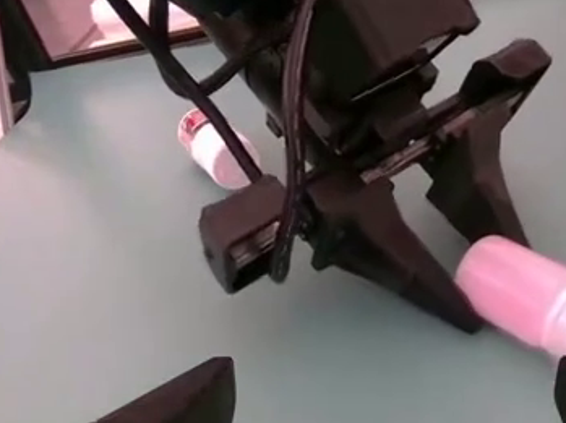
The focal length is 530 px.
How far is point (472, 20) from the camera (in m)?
0.179
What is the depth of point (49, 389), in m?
0.237
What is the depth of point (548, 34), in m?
0.449
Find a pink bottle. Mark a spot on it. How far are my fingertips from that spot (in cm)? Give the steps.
Where the fingertips would meet: pixel (395, 374), depth ~ 10.9 cm
Pink bottle: pixel (534, 299), depth ~ 19.6 cm
Forward = object depth - fingertip depth = 19.6 - 10.9 = 8.7 cm
Right of the fingertips ~ 6.1 cm
Down from the fingertips ~ -1.3 cm
Distance = sqrt(forward**2 + right**2 + down**2) = sqrt(8.7**2 + 6.1**2 + (-1.3)**2) = 10.7 cm
